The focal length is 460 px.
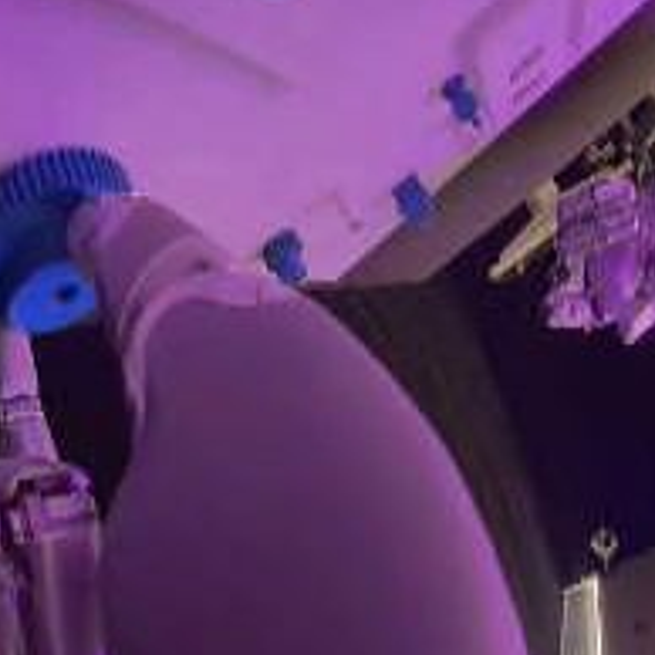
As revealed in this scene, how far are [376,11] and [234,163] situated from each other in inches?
2.54

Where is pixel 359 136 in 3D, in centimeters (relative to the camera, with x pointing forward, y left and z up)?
(20.7, -1.7, 6.8)

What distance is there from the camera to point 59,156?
98mm

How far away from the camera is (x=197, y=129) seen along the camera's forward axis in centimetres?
13.1

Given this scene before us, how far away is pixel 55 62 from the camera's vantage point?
0.256 ft

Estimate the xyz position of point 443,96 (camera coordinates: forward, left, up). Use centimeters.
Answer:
(22.0, -6.1, 8.8)

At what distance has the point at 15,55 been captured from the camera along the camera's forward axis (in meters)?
0.070

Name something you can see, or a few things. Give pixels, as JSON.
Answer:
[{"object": "gear", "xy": [38, 241]}]

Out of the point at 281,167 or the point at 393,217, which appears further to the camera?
the point at 393,217

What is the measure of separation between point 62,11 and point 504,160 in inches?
16.18

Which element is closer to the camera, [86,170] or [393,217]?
[86,170]

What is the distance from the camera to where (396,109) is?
208 millimetres

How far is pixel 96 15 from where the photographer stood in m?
0.076

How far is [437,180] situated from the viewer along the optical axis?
34.1cm

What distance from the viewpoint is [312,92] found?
155mm

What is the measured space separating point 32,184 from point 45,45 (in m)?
0.032

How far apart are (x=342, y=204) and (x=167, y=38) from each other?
17.2 centimetres
